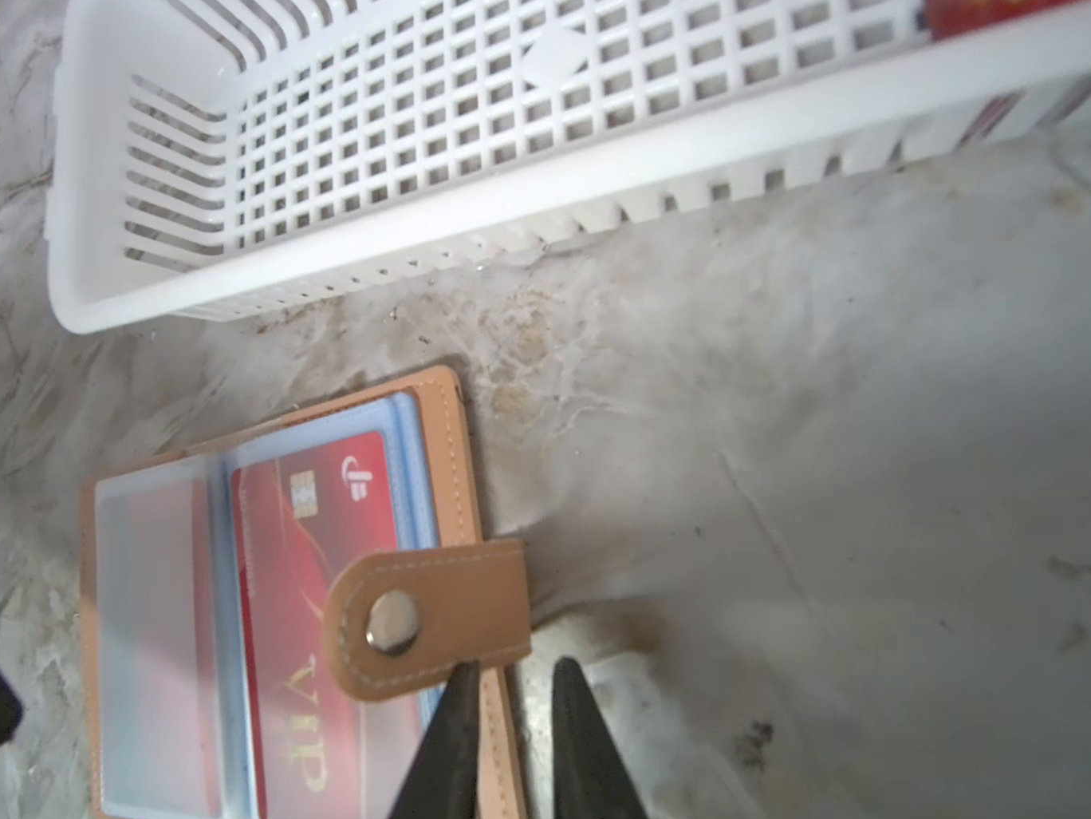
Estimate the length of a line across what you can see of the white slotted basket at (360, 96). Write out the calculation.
Real span ≈ 23.3 cm
Edge pixels: (57, 120), (1081, 120)
Apparent span = 1081 - 57 = 1024 px
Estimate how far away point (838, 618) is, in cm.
9.6
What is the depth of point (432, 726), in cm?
7.7
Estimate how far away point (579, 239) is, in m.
0.124
